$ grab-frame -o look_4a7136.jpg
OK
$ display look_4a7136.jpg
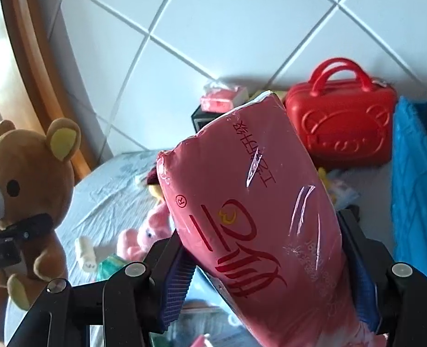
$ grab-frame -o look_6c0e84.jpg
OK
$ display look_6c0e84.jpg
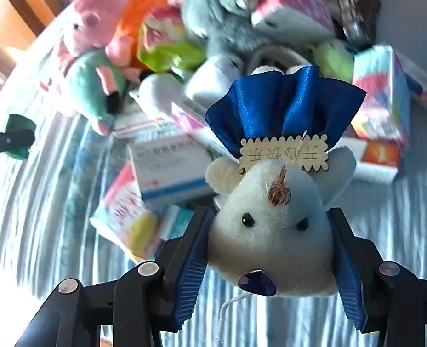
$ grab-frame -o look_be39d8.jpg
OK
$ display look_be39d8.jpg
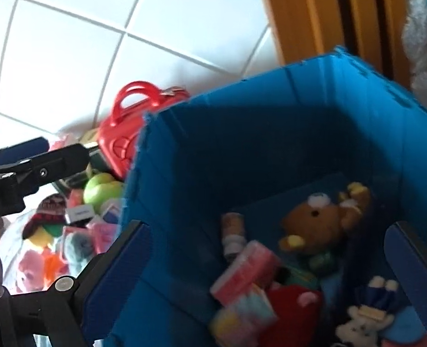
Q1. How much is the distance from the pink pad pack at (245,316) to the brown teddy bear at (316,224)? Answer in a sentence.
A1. The distance of the pink pad pack at (245,316) from the brown teddy bear at (316,224) is about 20.4 centimeters.

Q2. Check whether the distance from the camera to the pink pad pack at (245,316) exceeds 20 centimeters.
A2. Yes

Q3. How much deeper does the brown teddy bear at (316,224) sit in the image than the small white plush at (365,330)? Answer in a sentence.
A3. In this image, the brown teddy bear at (316,224) is behind the small white plush at (365,330) by roughly 16.8 centimeters.

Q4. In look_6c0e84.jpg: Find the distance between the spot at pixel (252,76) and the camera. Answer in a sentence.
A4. The depth at the spot at pixel (252,76) is 11.5 centimeters.

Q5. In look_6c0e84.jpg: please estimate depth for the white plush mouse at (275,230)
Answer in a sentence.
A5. The image puts the white plush mouse at (275,230) at a depth of 9.0 centimeters.

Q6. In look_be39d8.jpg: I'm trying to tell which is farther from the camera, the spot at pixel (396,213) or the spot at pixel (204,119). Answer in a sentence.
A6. Out of the spot at pixel (396,213) and the spot at pixel (204,119), the one further from the camera is the spot at pixel (204,119).

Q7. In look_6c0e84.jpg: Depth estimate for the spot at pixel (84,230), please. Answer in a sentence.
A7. The spot at pixel (84,230) is at a depth of 34.4 centimeters.

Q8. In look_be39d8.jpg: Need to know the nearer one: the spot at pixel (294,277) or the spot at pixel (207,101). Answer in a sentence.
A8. Between the spot at pixel (207,101) and the spot at pixel (294,277), the nearer to the camera turns out to be the spot at pixel (294,277).

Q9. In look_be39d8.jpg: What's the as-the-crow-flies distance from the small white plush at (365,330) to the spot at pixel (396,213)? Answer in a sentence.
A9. The small white plush at (365,330) and the spot at pixel (396,213) sit about 20.9 centimeters from each other.

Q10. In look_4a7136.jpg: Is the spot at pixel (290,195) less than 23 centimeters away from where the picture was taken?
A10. Yes

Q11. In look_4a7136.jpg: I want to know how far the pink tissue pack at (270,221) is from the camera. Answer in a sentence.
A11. From where the picture was taken, the pink tissue pack at (270,221) is about 9.1 centimeters away.

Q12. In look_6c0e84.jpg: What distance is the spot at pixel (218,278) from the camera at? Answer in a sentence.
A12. Measured from the camera, the spot at pixel (218,278) is 26.5 centimeters away.

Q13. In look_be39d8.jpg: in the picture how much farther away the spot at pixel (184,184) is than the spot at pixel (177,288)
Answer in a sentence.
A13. The spot at pixel (184,184) is more remote from the camera than the spot at pixel (177,288) by 18.4 centimeters.

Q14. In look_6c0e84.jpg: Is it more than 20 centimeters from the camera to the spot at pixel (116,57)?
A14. Yes

